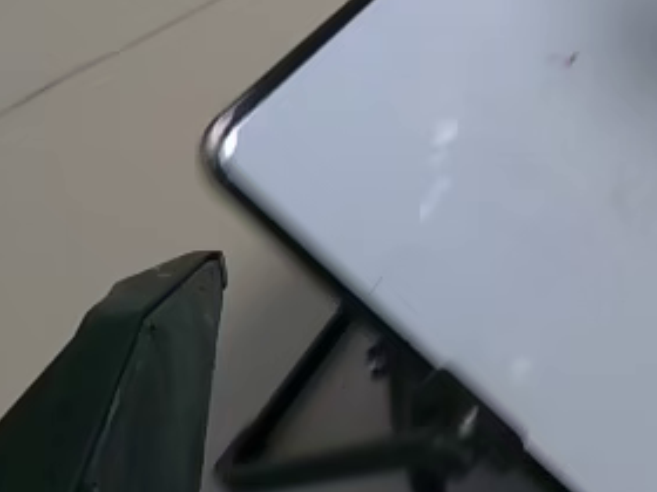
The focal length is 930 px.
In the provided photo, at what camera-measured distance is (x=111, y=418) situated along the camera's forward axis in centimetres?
8.7

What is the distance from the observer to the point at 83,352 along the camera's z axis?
0.096 m

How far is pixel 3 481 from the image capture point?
8.1cm

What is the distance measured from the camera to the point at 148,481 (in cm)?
9.4

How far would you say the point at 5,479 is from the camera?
0.082 metres
